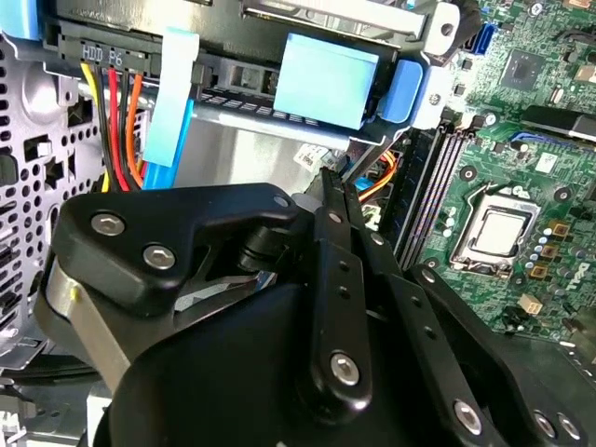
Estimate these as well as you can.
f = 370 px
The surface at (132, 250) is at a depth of 0.07 m.
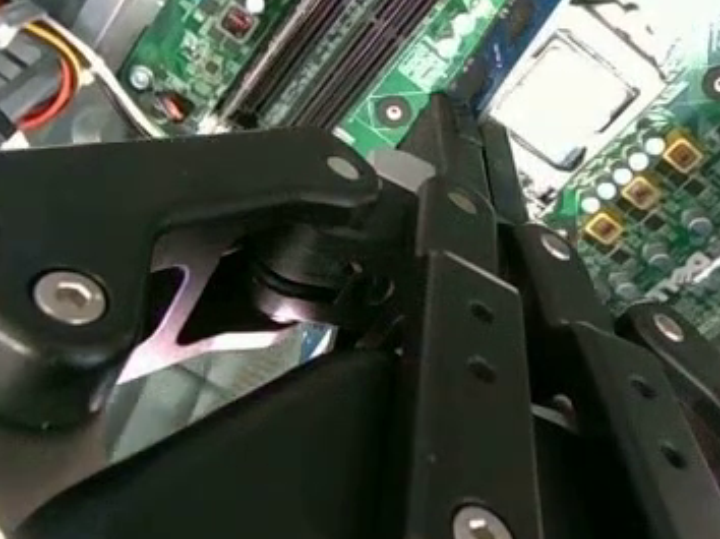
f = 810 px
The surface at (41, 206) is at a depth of 0.08 m.
